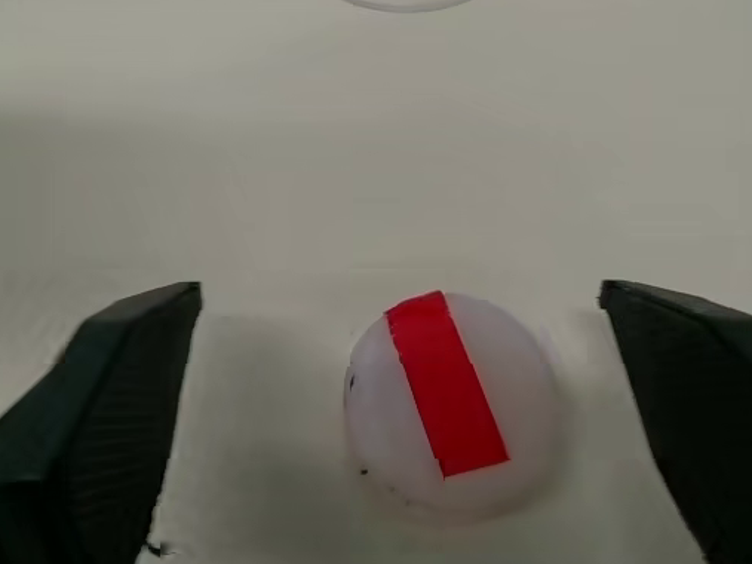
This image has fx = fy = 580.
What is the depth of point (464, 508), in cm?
8.9
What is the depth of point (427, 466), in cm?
8.5
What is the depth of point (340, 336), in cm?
11.1
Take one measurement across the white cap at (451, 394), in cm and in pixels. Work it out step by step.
Actual size: about 3.7 cm
Opposite edges: (451, 294), (451, 517)
Apparent size = 517 - 294 = 223 px
